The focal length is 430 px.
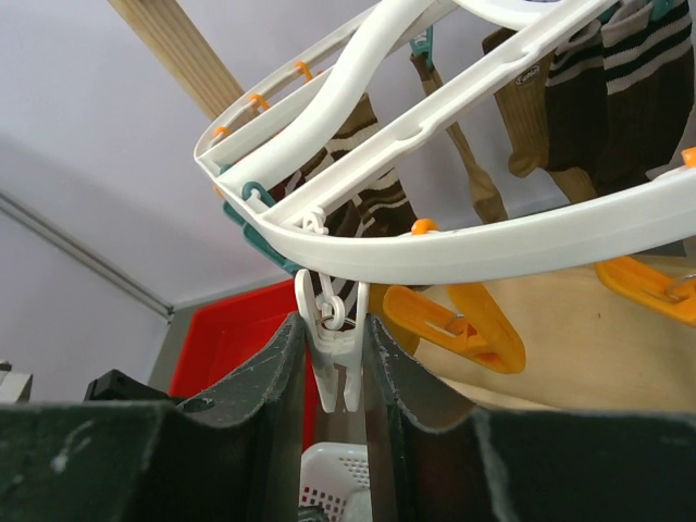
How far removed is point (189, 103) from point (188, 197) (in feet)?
0.665

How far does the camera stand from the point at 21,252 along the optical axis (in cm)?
82.6

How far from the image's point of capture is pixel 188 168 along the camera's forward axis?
73.4cm

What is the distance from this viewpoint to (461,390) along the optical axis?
540 millimetres

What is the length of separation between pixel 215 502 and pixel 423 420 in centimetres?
3.0

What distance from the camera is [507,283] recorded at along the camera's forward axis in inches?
25.57

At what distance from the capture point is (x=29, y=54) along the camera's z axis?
58.9 cm

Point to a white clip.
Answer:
(334, 381)

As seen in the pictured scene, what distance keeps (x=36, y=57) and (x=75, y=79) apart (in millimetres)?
50

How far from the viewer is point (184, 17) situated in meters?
0.381

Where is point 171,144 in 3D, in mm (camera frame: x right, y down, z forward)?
(-290, -198, 696)

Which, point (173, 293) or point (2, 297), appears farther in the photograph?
point (173, 293)

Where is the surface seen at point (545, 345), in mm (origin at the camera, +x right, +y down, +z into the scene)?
(264, 108, 567)

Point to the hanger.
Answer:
(468, 248)

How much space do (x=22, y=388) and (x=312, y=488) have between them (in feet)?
1.350

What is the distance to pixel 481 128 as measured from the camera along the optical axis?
2.045 ft

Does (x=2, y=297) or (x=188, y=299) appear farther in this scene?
(x=188, y=299)

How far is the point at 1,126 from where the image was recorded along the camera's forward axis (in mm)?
687

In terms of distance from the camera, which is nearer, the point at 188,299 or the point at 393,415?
the point at 393,415
